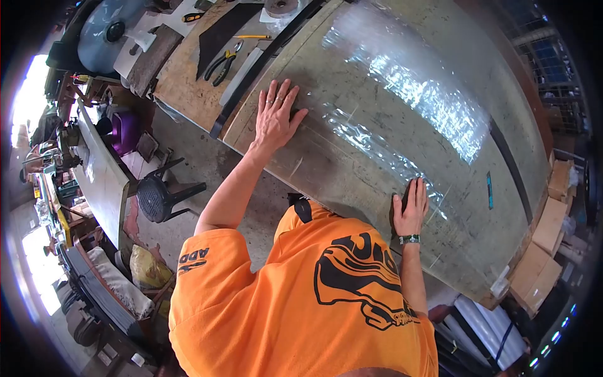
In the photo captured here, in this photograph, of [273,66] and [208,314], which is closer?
[208,314]

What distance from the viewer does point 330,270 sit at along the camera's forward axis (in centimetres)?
24.8

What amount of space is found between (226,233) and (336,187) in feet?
0.984

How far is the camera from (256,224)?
1441 millimetres

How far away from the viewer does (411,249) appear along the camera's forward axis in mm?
422

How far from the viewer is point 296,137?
0.472 meters

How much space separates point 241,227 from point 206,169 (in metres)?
0.519

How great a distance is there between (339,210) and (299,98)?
31.2cm

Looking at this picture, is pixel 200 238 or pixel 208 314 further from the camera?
pixel 200 238

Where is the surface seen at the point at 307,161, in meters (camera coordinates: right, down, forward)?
(0.006, -0.062, 0.487)

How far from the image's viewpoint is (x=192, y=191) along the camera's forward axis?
1.224m

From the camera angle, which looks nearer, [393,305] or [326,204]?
[393,305]

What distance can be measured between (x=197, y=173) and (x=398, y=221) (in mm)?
1419

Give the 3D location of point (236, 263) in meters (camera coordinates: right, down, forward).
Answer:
(-0.097, 0.110, 0.247)

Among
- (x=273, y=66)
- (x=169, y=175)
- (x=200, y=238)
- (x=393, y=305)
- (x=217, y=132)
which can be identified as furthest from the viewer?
(x=169, y=175)

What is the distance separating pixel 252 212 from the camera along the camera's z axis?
55.60 inches

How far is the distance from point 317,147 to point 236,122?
0.223m

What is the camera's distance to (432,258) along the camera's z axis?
1.796 ft

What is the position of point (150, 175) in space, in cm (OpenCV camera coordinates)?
(-98.6, -6.6, 94.3)

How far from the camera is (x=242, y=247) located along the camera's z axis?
0.987 ft

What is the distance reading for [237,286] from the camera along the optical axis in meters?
0.202

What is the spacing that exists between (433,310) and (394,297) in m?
2.362

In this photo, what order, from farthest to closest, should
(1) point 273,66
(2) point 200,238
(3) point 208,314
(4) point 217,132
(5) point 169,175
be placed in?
1. (5) point 169,175
2. (4) point 217,132
3. (1) point 273,66
4. (2) point 200,238
5. (3) point 208,314
